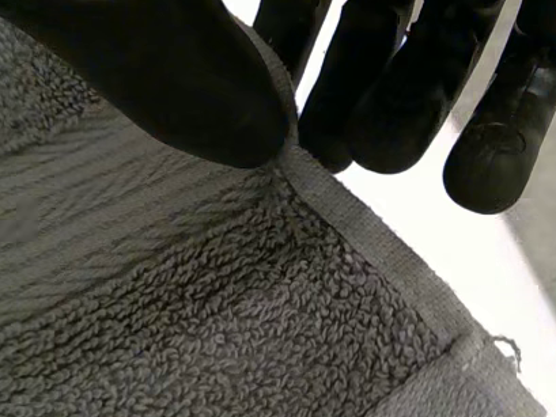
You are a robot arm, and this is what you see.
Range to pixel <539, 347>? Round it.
About 46 cm.
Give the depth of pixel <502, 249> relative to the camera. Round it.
About 50 cm.
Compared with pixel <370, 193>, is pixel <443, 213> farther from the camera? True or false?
True.
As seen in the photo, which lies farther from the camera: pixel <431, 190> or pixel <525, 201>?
Pixel <525, 201>.
